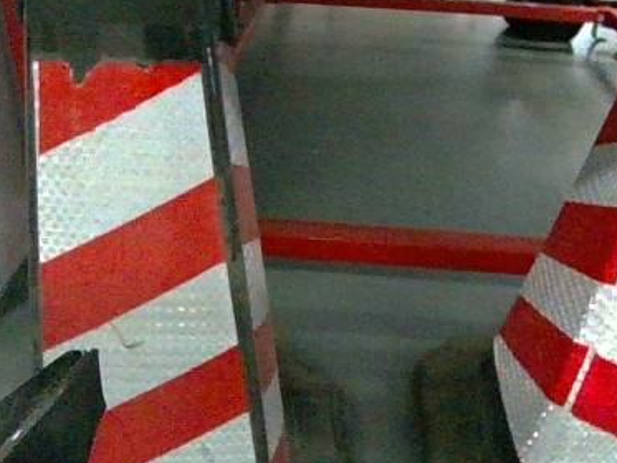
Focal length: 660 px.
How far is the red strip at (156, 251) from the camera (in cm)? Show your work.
Real size: about 13.3 cm
Edges: (44, 308), (218, 221)
Size in pixels = sqrt((218 - 44)^2 + (308 - 221)^2) = 195 px
Distance from the camera = focal length * real size / size in pixels = 660 * 13.3 / 195 = 45.0 cm
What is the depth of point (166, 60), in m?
0.381
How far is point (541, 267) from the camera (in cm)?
67.2
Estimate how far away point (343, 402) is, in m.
0.756
